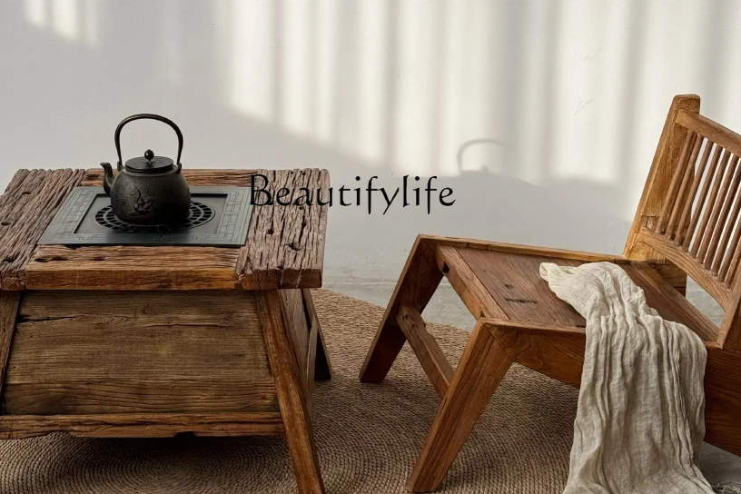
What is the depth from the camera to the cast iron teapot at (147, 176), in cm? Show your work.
Opposite edges: (145, 113), (145, 227)
Physical size parallel to the image plane: about 22.6 cm
Apparent size = 227 - 113 = 114 px
Focal length: about 1100 px
Distance = focal length * physical size / apparent size = 1100 * 22.6 / 114 = 218.1 cm
